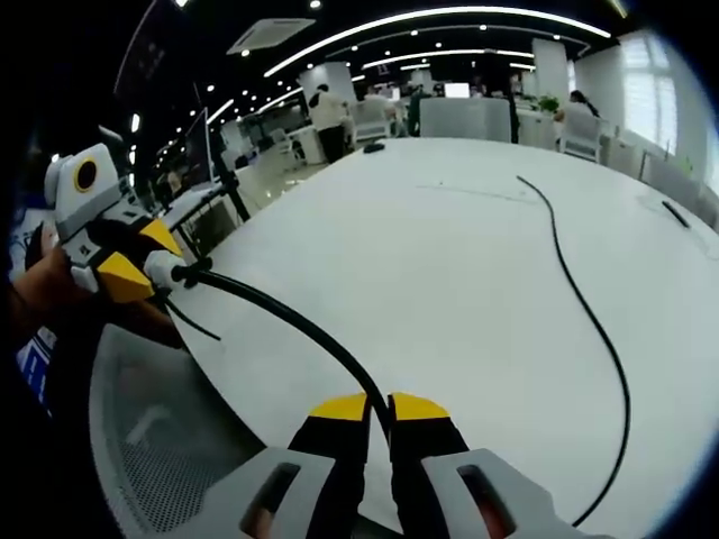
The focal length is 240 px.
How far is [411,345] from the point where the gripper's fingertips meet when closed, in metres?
0.13

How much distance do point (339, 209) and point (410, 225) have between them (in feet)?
0.64

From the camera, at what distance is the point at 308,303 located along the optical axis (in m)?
0.33

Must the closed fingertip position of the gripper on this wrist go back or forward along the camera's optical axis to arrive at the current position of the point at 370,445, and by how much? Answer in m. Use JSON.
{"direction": "forward", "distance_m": 0.054}

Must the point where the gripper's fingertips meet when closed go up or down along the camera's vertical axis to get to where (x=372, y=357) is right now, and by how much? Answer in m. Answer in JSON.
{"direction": "down", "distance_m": 0.023}

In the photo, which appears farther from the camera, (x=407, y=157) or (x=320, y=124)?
(x=320, y=124)

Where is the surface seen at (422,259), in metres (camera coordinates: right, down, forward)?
(0.078, -0.029, 0.346)

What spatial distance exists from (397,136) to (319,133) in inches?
47.88

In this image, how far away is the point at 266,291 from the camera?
37.4 cm

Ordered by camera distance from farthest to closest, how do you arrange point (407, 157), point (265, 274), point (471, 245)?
point (407, 157) > point (265, 274) > point (471, 245)

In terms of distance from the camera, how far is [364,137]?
8.876 feet

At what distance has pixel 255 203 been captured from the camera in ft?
6.49

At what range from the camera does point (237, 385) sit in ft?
0.82

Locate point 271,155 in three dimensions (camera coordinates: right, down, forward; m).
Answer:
(-2.194, -2.760, 4.443)

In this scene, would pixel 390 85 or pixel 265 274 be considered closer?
pixel 265 274

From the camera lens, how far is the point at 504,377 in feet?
0.64

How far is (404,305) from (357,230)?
21.2 cm

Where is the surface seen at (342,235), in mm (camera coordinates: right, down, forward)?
(-53, -85, 447)

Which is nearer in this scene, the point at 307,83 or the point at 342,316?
the point at 342,316

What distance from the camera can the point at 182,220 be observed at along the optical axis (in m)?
0.47

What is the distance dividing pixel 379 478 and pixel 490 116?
1262 mm

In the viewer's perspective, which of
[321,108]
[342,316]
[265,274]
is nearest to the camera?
[342,316]

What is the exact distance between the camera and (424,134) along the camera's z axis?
101.9 cm

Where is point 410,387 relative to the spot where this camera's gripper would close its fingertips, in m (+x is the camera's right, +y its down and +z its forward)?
(0.036, 0.044, 0.089)

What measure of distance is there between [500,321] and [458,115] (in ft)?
3.58

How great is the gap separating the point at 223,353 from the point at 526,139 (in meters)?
3.70

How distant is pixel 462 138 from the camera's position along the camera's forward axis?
89.1cm
